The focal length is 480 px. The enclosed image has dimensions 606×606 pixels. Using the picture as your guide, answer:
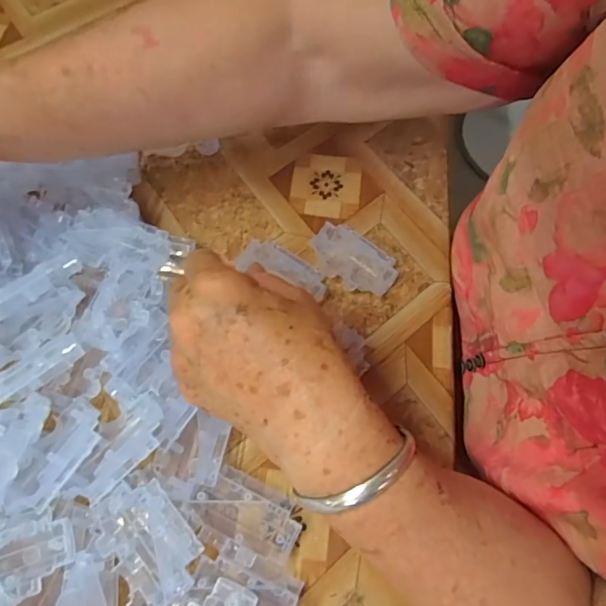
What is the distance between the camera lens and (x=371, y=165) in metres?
0.416

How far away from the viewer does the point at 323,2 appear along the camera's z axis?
0.915 feet

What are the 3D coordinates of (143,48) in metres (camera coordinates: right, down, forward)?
(-0.090, -0.143, 0.278)

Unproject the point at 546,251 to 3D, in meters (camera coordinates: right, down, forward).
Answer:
(0.128, -0.027, 0.251)

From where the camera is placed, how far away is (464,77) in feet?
0.893

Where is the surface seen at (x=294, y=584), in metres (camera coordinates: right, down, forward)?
(-0.005, 0.165, 0.278)

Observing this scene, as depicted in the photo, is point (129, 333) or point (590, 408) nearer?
point (590, 408)

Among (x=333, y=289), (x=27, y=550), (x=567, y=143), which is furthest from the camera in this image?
(x=333, y=289)

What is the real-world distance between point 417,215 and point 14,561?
356 mm

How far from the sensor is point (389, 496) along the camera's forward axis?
0.220 m

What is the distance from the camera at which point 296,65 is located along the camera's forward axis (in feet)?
0.973

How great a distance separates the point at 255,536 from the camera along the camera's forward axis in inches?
11.43

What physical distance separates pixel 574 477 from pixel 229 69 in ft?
0.977

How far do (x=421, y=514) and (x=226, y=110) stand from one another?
0.847 ft

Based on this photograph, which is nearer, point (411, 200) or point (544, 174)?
point (544, 174)

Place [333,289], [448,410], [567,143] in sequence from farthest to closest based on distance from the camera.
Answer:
[333,289], [448,410], [567,143]

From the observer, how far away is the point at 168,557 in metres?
0.267

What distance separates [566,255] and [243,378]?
173 millimetres

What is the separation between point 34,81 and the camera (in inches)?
10.88

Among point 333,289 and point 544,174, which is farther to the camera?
point 333,289

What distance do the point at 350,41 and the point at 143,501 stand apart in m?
0.299

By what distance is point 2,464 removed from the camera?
268 mm

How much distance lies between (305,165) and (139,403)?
23.8cm
